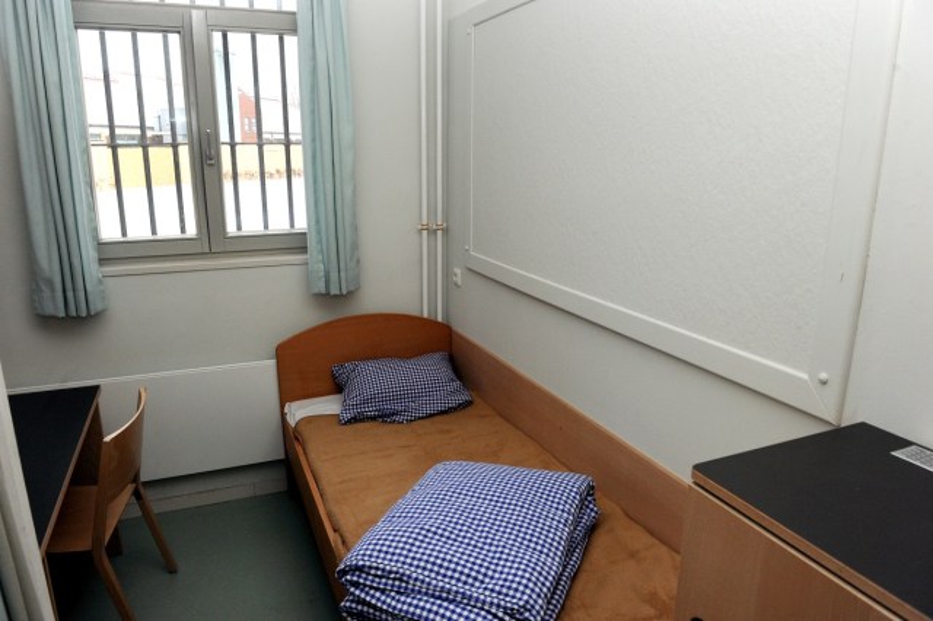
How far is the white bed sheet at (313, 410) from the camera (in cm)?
285.4
